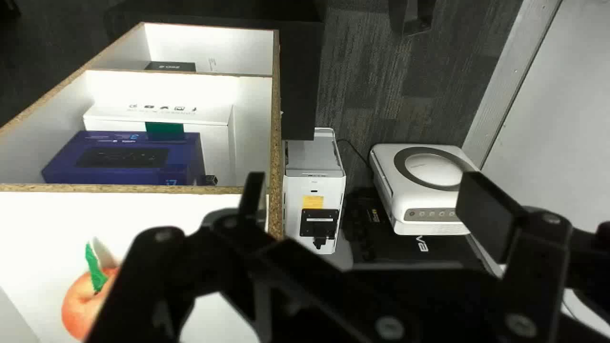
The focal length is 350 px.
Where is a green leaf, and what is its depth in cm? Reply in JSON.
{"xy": [98, 277], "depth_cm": 31.9}
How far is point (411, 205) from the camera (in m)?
1.214
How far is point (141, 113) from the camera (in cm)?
49.3
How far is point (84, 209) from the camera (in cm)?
31.5
